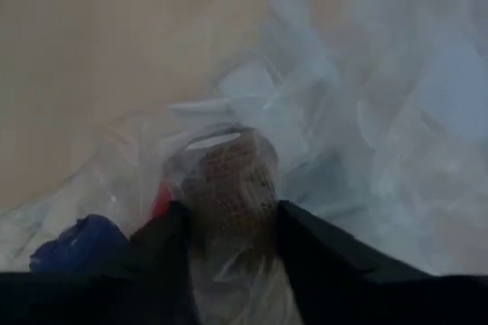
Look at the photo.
How far across, left or right, is the bandage at x=229, y=185 from the jaws? Tell me briefly.
Answer: Roughly 0.3 cm left.
Tell me how far into the scene the bandage at x=229, y=185 sits, measured from the camera. Tell me briefly.
Answer: Approximately 9.3 cm.
on the wrist cam picture how far up or down is the bandage at x=229, y=185 from where the fingers aim
Tell me briefly.
Answer: 1.6 cm up in the tool frame.
